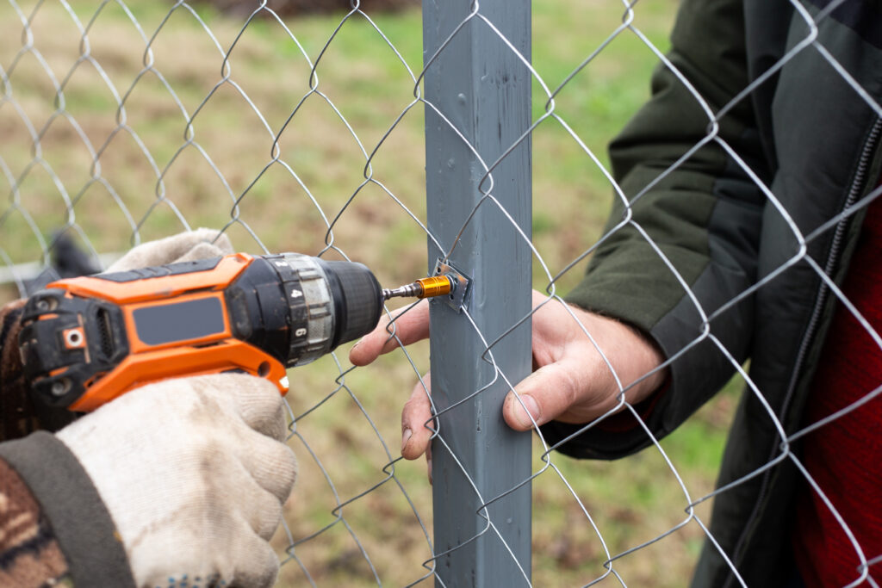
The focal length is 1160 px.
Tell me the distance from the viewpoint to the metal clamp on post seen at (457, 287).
0.636 meters
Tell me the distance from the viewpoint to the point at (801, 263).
0.709 meters
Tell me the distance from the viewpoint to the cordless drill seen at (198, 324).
0.617 meters
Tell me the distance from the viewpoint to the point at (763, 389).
0.748 meters
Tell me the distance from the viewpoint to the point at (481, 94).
0.597 meters
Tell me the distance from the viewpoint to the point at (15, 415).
0.669 meters
